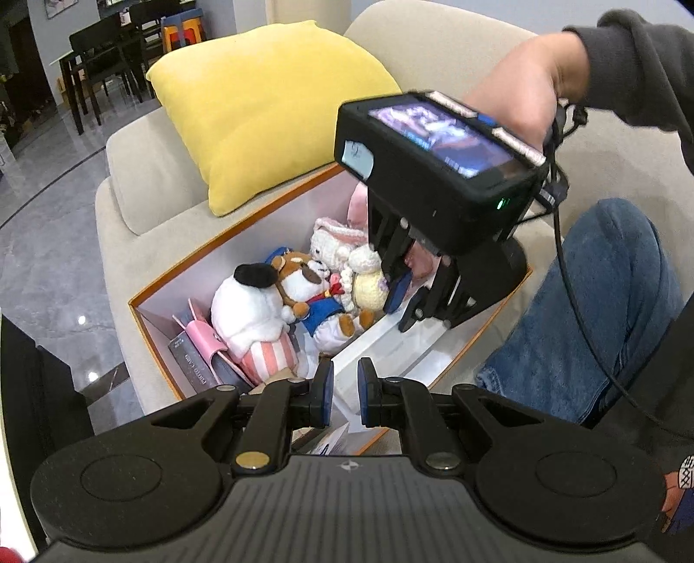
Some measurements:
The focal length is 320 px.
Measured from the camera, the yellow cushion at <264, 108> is 17.0 in away.
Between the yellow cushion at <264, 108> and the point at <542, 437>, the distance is 20.5 in.
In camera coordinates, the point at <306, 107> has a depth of 17.8 in.
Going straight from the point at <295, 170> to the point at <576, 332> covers 18.2 in.
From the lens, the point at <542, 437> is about 2.4 in away.
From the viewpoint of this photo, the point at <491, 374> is 13.6 in away.
